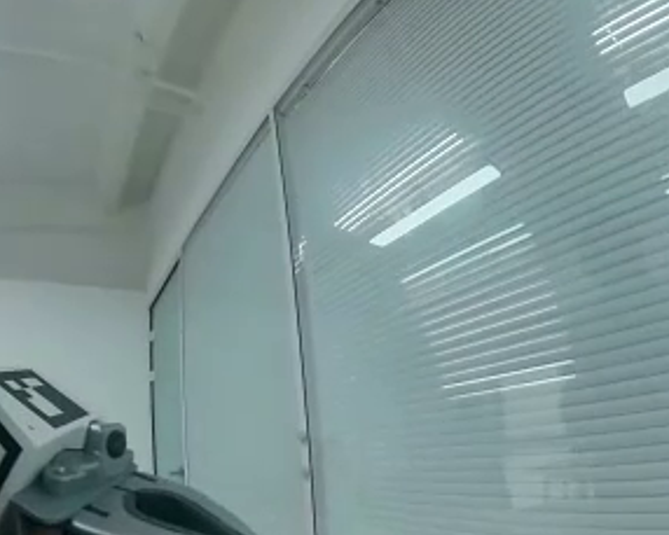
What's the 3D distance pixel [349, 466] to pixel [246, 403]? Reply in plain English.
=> The direct distance between pixel [349, 466] and pixel [246, 403] works out to 0.523 m.
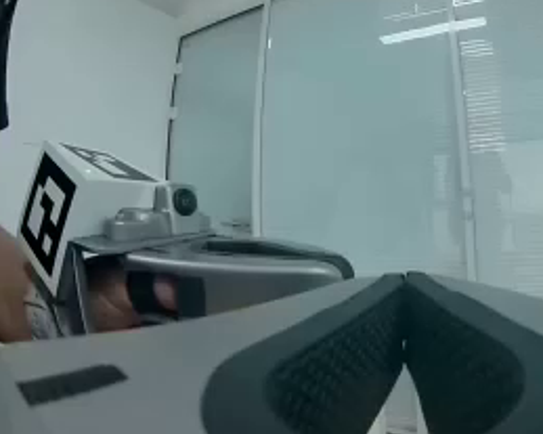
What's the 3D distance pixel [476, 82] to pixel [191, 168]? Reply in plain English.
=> The direct distance between pixel [476, 82] and pixel [191, 168] works out to 1.787 m.
